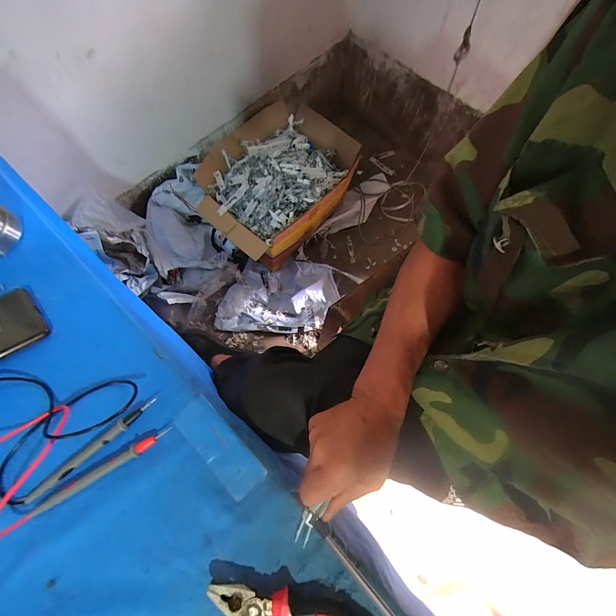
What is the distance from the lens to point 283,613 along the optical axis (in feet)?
0.82

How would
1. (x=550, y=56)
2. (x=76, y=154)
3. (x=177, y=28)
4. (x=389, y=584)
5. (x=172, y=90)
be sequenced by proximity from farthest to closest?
(x=172, y=90)
(x=76, y=154)
(x=177, y=28)
(x=389, y=584)
(x=550, y=56)

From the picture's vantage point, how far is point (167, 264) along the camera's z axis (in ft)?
2.88

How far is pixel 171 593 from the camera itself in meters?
0.27

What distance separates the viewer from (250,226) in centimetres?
87.6

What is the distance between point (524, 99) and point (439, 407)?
0.31m

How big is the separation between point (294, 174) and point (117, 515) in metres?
0.91

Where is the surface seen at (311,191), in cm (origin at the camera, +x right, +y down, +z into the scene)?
(1.2, -36.7, 88.2)

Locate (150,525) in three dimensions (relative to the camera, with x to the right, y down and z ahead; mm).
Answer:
(-160, 221, 286)

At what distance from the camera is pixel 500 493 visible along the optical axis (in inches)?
12.96

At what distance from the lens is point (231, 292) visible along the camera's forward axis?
0.98 m

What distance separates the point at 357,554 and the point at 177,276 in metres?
0.86

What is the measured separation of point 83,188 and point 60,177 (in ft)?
0.16

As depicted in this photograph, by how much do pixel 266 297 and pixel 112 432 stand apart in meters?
0.75

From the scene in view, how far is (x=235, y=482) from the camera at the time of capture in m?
0.30

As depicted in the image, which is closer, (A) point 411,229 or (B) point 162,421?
(B) point 162,421

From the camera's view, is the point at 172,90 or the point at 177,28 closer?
the point at 177,28

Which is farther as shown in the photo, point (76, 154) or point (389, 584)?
point (76, 154)

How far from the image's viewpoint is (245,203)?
879mm

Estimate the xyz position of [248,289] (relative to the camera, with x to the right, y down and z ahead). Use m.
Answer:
(-0.215, -0.068, 1.011)

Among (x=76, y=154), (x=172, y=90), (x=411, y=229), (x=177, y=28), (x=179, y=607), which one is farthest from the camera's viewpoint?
(x=411, y=229)

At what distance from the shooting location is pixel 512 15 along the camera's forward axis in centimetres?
69.3

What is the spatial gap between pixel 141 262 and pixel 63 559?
687mm
